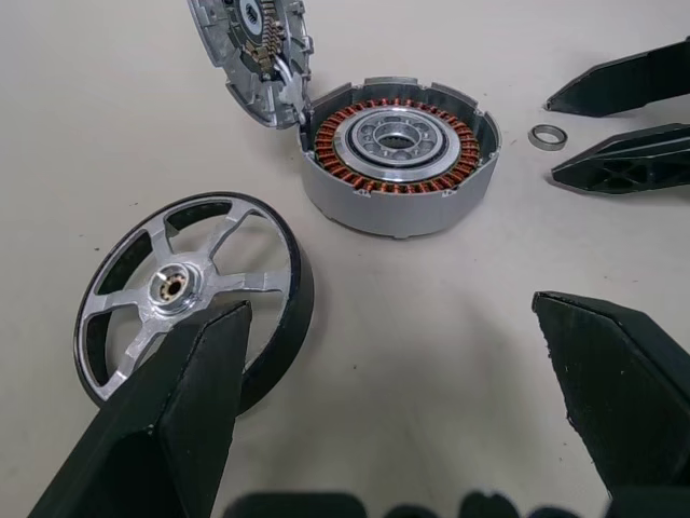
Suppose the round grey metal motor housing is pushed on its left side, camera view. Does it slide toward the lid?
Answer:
No.
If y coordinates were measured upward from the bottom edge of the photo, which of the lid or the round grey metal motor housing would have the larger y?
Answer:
The lid.
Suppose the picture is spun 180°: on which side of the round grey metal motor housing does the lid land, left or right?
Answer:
Right.
